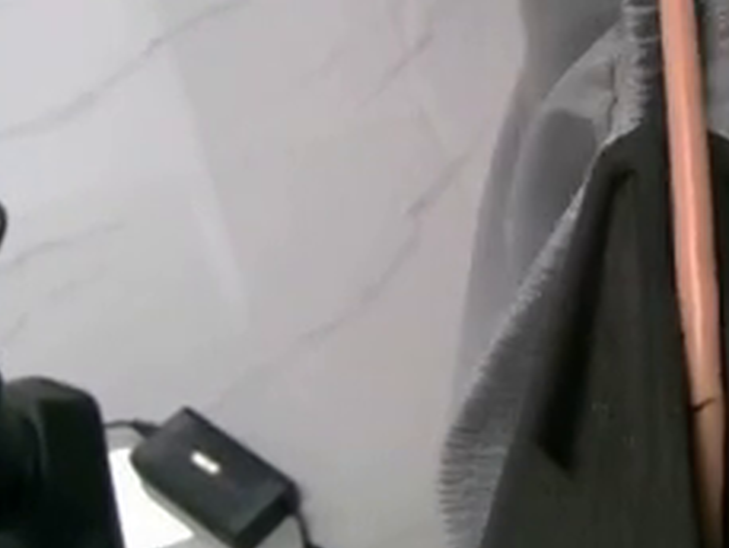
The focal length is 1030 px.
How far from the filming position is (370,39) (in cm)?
208.0

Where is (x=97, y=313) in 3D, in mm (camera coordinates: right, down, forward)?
(-378, 54, 1631)

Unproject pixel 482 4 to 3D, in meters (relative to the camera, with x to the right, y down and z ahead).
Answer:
(0.250, -0.570, 2.136)

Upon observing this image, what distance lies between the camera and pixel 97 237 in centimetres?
174.8

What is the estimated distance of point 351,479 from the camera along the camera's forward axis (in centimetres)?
137.6

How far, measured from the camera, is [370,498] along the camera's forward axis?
1.35 metres

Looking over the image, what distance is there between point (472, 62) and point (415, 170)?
339mm

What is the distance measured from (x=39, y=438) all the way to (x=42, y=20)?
1774 millimetres

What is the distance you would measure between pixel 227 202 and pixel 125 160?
22.1 centimetres

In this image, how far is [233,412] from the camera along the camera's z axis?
58.07 inches

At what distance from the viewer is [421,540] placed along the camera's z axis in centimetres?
129.6

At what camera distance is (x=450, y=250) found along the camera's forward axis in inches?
64.91

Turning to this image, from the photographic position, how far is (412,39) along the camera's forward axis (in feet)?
6.79

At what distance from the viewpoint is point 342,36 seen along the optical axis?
209.6 cm

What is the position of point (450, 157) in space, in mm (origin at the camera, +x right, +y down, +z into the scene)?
(156, -205, 1812)
